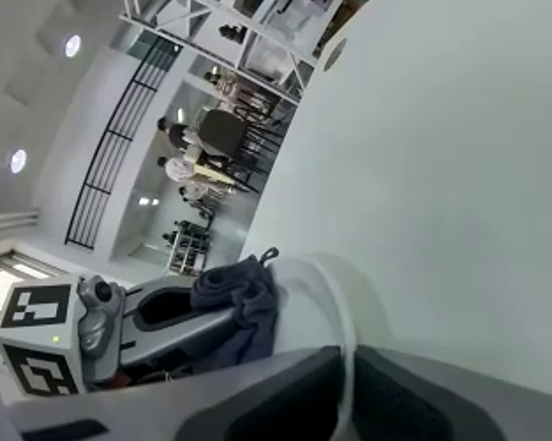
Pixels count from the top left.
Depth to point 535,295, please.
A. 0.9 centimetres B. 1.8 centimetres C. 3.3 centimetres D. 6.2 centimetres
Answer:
D
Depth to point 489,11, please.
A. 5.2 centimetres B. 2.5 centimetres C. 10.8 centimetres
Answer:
C
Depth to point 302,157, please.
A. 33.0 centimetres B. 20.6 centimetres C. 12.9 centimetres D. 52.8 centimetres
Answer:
A
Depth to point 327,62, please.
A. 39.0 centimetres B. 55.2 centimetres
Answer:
A
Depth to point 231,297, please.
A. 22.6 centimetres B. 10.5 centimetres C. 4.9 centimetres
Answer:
A
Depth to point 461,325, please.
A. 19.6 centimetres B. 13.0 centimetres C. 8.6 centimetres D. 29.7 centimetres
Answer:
C
